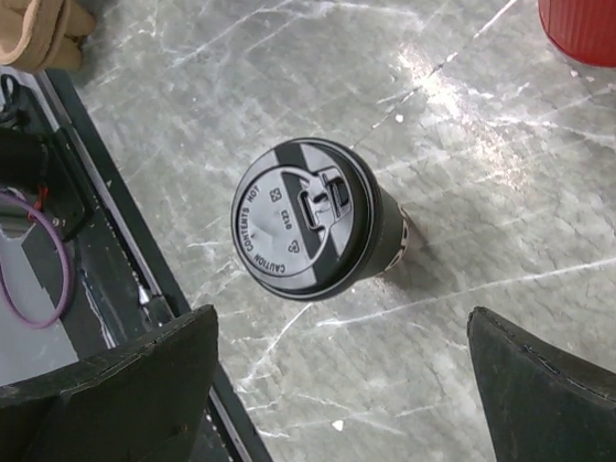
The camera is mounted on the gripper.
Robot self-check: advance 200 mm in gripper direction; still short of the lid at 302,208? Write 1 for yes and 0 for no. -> 0
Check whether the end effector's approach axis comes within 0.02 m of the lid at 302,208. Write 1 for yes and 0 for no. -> 0
